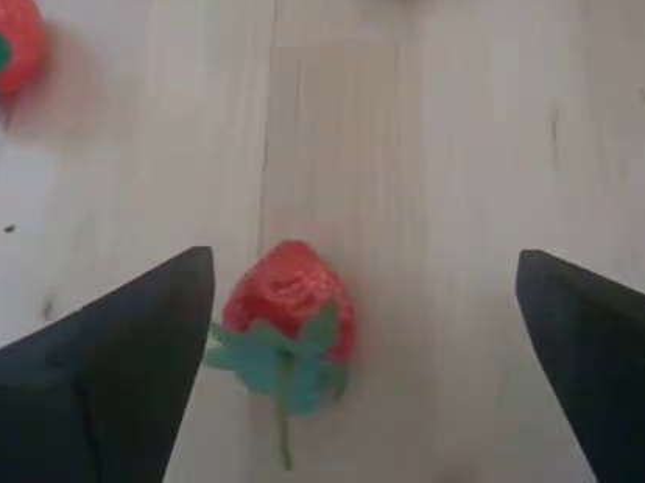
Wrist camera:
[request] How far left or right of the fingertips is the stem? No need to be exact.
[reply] 2 cm to the left.
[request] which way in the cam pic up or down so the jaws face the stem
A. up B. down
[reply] B
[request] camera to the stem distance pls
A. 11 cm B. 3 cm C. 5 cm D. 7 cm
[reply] A
